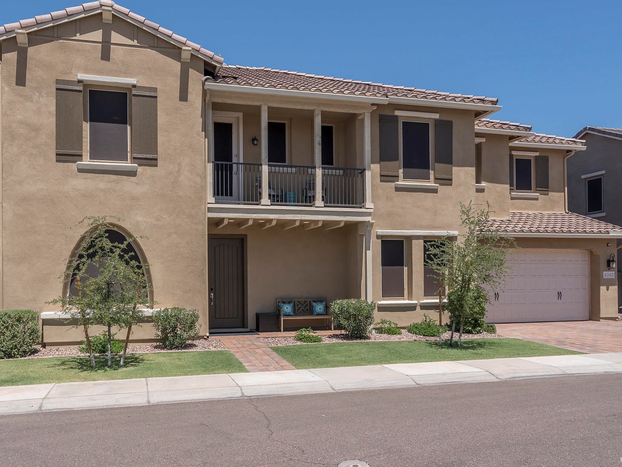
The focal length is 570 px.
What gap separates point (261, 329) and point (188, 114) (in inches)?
241

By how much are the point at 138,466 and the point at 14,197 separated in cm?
947

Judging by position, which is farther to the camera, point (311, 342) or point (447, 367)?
point (311, 342)

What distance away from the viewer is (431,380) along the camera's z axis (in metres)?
10.3

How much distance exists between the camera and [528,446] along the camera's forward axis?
20.7ft

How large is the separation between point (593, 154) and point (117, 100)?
67.7ft

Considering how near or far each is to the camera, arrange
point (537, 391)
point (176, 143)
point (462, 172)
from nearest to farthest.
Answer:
point (537, 391), point (176, 143), point (462, 172)

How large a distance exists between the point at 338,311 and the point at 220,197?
4.51 m

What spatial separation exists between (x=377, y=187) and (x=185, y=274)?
6097 millimetres

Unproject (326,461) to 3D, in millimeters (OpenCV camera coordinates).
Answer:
(154, 2332, 5828)

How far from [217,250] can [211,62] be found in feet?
16.9

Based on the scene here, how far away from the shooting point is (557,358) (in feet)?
41.0

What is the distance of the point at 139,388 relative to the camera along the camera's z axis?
926cm

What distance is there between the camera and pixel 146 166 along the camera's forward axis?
45.7ft

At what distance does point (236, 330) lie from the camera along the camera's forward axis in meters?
16.0

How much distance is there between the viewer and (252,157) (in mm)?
16409

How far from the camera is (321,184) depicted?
16142 millimetres

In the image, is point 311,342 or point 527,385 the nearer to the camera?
point 527,385

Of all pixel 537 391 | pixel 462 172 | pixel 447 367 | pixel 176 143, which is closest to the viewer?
pixel 537 391

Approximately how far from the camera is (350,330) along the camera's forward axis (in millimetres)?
14772

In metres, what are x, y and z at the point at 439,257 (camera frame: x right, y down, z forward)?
(3.70, 0.70, 16.43)

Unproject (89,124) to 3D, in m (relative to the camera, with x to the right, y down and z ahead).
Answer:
(-5.40, -2.66, 13.67)

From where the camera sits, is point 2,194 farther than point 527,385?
Yes
